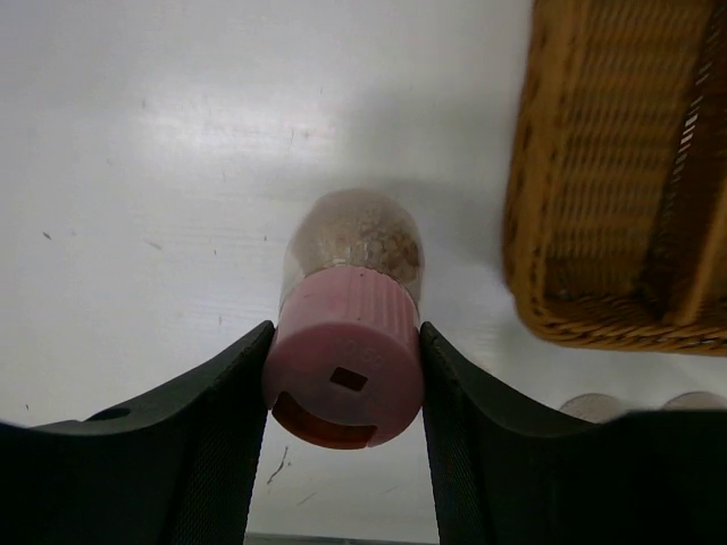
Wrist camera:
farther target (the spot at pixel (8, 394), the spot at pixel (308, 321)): the spot at pixel (8, 394)
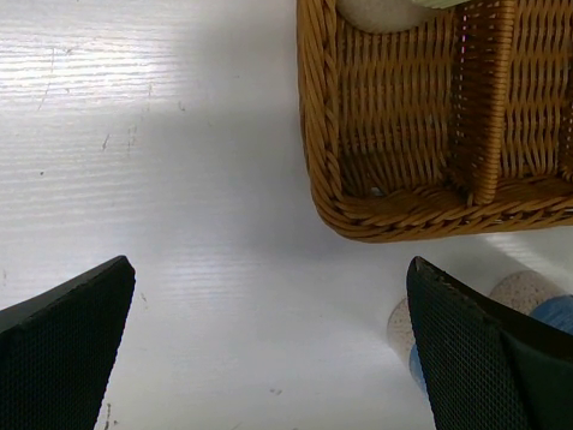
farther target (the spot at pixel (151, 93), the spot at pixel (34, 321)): the spot at pixel (151, 93)
